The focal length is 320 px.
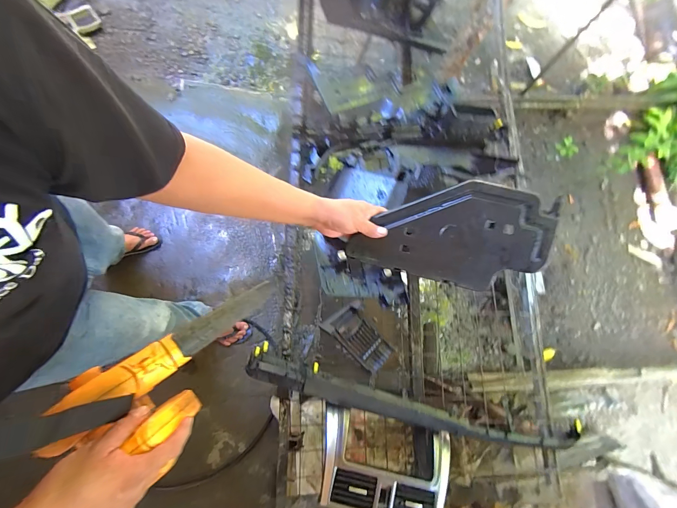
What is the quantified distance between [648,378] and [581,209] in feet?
2.826

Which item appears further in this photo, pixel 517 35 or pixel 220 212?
pixel 517 35

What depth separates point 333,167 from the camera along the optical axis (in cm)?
87.4

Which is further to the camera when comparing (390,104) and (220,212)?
(390,104)

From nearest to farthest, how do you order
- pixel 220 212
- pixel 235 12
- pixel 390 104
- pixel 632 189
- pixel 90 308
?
1. pixel 220 212
2. pixel 90 308
3. pixel 390 104
4. pixel 632 189
5. pixel 235 12

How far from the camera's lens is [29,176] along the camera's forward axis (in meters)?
0.200

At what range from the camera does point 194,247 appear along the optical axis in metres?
1.417

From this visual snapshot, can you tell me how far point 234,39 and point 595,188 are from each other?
7.330 feet

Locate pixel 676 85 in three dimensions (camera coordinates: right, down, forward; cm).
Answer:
(164.7, -82.1, 159.6)

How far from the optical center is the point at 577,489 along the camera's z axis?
101.9cm

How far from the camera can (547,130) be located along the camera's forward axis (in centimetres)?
187.1

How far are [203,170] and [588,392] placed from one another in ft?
6.382

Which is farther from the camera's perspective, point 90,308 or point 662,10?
point 662,10

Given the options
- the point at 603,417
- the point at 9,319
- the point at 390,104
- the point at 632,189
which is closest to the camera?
the point at 9,319

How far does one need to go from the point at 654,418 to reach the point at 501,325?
0.790 meters

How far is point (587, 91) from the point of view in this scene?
1699 millimetres

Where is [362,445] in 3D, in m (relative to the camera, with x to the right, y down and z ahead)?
(0.077, 0.626, 1.039)

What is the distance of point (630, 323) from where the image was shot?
162.8 centimetres

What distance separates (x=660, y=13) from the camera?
1.802 meters

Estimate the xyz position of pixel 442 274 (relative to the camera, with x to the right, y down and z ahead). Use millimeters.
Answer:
(192, 38, 593)

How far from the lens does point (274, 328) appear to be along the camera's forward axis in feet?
4.513

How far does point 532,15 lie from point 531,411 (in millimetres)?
2319

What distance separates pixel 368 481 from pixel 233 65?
210.9 centimetres
